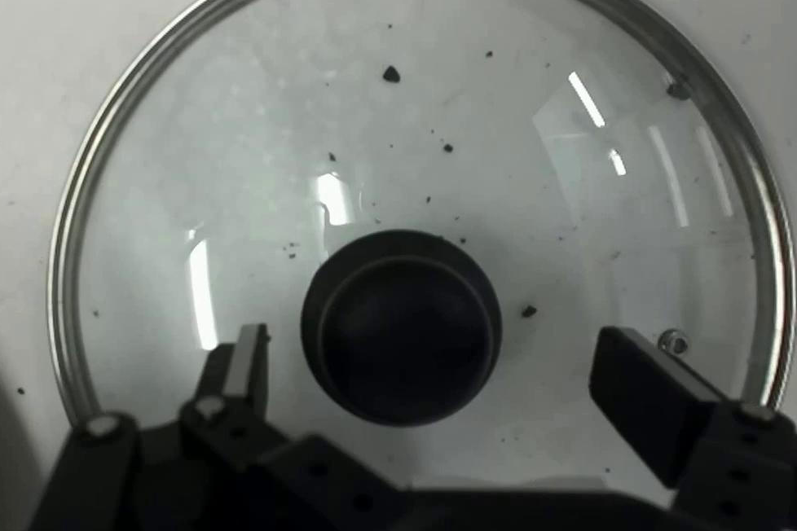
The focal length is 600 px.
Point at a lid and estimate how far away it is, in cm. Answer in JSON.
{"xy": [515, 125], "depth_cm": 19.8}
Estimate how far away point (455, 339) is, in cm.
15.4
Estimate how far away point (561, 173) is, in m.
0.198
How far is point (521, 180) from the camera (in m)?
0.200
